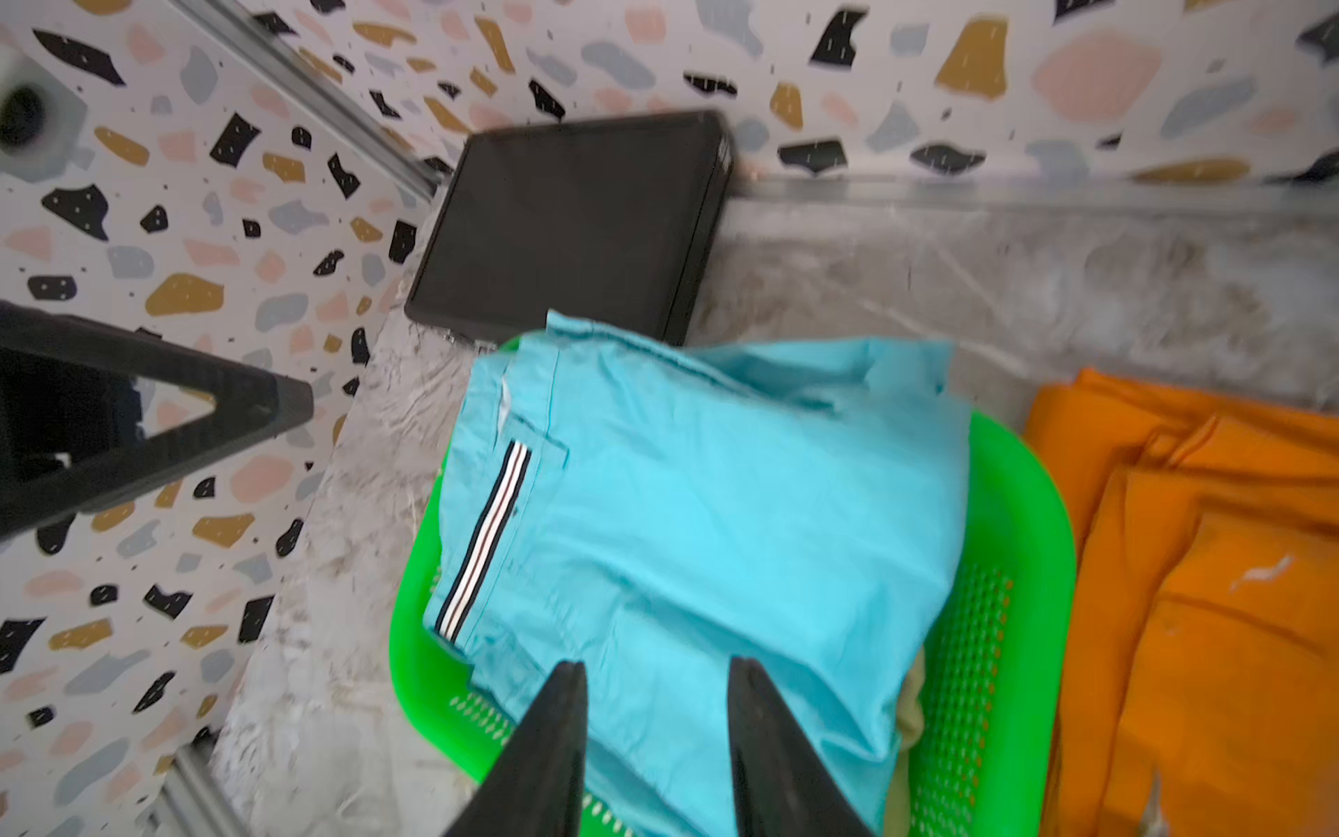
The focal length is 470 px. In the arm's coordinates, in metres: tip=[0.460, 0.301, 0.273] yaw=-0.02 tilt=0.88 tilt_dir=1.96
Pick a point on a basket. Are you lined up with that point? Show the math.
Basket: at (997, 635)
Going straight down, the gripper lands at: (799, 627)
Gap right in the image: about 0.083 m
Gap up in the image: about -0.001 m
Image right, in the arm's axes = (cos(yaw), sin(yaw)) = (cos(-0.02), sin(-0.02)) = (1.000, -0.020)
Image up, in the arm's axes = (-sin(yaw), cos(yaw)) = (0.020, 1.000)
Move = gap right * image right + gap up * image up = 0.083 * (1.000, -0.020) + (-0.001) * (0.020, 1.000) = (0.083, -0.003) m
Target = tip + move = (0.460, 0.301) + (0.083, -0.003) = (0.543, 0.298) m
Distance to move = sqrt(0.083^2 + (-0.003)^2) = 0.083 m
Lined up (within 0.02 m)? 0.083 >= 0.02, so no
